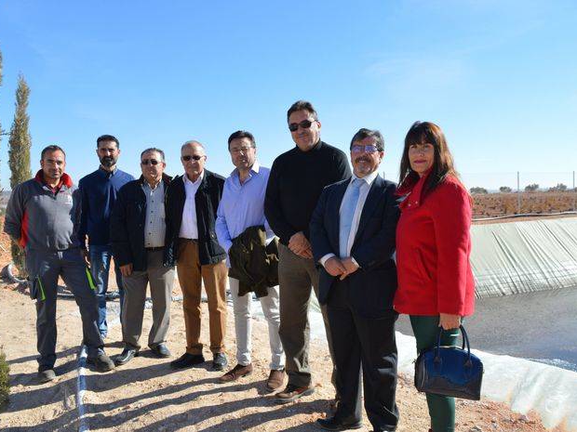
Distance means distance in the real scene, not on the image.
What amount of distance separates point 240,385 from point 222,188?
1.82 m

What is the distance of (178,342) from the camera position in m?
5.32

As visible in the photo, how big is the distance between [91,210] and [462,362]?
165 inches

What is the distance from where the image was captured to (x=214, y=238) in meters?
4.25

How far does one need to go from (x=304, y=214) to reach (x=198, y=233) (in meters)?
1.24

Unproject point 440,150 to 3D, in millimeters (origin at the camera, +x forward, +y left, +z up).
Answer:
(2561, -866, 376)

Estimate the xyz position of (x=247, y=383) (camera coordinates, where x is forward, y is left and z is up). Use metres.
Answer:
(3.98, 0.37, -1.48)

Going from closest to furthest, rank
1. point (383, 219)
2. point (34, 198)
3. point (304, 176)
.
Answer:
1. point (383, 219)
2. point (304, 176)
3. point (34, 198)

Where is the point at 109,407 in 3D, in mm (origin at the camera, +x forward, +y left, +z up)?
(3640, 1445, -1547)

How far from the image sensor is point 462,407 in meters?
3.79

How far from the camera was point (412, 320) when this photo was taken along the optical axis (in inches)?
105

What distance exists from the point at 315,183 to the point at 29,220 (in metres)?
2.77

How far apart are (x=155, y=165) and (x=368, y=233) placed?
8.09 feet

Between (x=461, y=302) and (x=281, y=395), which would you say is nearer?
(x=461, y=302)

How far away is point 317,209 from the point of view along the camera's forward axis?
3179mm

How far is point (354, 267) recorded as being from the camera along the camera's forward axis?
2.88 meters

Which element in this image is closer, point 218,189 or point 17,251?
point 218,189

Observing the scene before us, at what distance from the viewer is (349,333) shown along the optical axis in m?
3.06

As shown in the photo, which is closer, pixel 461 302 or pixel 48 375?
pixel 461 302

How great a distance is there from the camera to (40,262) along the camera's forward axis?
13.9 feet

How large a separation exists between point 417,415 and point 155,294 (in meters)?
2.68

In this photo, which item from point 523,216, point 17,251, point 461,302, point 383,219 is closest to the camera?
point 461,302

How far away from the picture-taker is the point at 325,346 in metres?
5.54
